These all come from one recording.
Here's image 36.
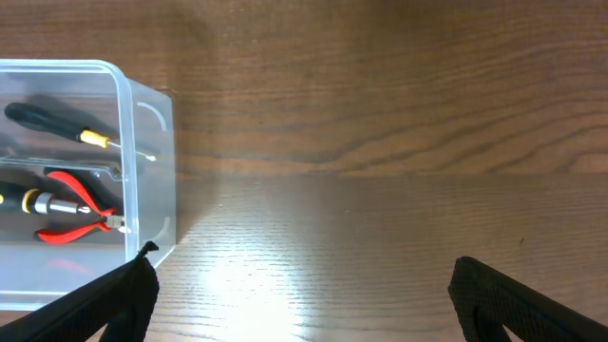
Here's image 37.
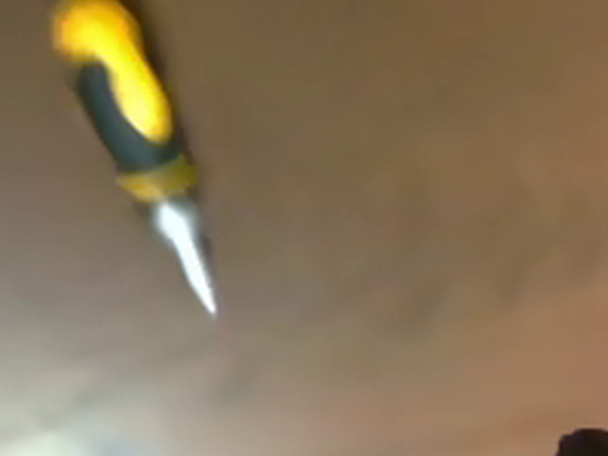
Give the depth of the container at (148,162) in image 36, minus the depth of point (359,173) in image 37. -0.107m
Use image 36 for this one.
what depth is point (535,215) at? 0.302m
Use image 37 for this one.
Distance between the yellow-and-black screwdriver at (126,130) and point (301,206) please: 0.079m
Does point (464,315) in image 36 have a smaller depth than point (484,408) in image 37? yes
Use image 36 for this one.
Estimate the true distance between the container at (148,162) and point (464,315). 0.256m
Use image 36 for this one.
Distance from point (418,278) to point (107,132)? 0.355m
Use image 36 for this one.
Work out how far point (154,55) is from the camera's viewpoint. 0.308m
